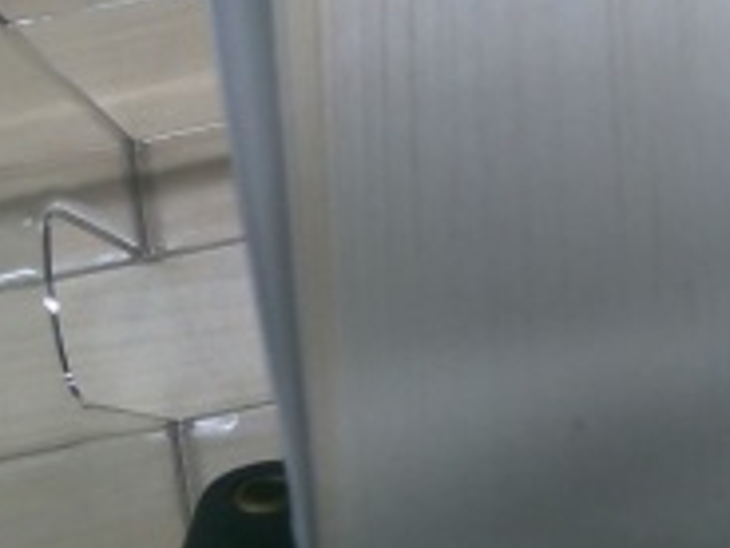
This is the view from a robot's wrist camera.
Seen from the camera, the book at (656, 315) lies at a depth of fifty-seven millimetres.
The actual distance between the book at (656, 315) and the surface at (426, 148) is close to twenty millimetres.
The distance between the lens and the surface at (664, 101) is fifty-eight millimetres.
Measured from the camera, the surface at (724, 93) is fifty-eight millimetres away.
